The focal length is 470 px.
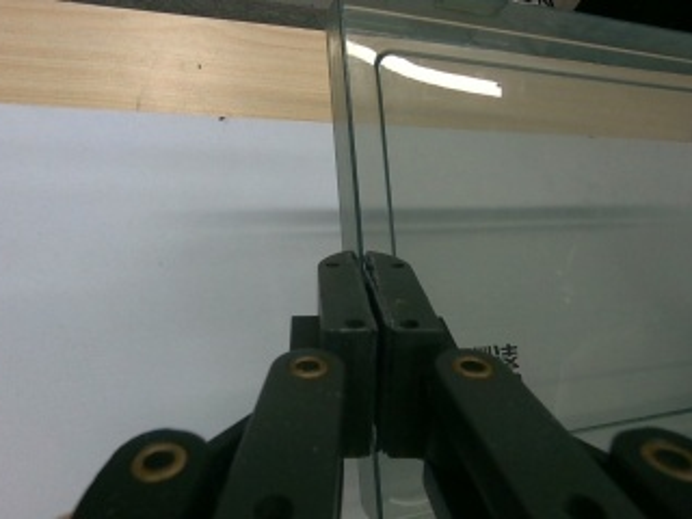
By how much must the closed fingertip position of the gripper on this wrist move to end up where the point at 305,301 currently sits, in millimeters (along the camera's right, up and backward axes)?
(-18, -7, -50)

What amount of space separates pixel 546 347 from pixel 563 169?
0.079 metres

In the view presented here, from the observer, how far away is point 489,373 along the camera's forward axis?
71 mm

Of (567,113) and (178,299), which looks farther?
(567,113)

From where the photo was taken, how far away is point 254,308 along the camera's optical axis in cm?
15.7

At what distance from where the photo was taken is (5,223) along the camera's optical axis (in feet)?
0.475

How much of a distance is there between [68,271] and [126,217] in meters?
0.027

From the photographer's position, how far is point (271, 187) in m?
0.185

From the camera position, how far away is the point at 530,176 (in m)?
0.203

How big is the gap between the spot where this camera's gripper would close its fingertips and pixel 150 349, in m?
0.071

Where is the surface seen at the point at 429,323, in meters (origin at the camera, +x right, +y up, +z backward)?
(0.014, -0.011, -0.081)

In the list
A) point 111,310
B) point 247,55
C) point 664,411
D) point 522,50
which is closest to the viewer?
point 111,310

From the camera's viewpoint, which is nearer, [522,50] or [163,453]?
[163,453]

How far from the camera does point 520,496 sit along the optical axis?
0.048 metres

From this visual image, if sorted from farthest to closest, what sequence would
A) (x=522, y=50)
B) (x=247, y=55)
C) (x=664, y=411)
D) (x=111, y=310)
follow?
(x=247, y=55) → (x=522, y=50) → (x=664, y=411) → (x=111, y=310)

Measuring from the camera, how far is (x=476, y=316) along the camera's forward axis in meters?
0.178

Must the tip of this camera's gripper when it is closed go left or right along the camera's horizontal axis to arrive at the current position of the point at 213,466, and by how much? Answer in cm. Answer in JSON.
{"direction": "left", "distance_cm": 1.9}

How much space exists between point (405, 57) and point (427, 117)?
0.086ft

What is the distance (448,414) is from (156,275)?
117 millimetres

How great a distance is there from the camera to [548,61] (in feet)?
0.691

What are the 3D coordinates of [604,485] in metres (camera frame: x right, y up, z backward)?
(0.026, -0.023, -0.049)

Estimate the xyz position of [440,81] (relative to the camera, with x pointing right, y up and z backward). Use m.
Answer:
(0.039, 0.074, -0.195)

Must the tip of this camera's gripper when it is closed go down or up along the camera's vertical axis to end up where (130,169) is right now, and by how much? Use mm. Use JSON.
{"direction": "up", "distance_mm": 41}

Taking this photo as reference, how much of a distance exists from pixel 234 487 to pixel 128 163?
15.2cm

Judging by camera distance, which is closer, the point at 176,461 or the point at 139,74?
the point at 176,461

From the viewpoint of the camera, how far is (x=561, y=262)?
0.196 m

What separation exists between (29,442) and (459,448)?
11.5cm
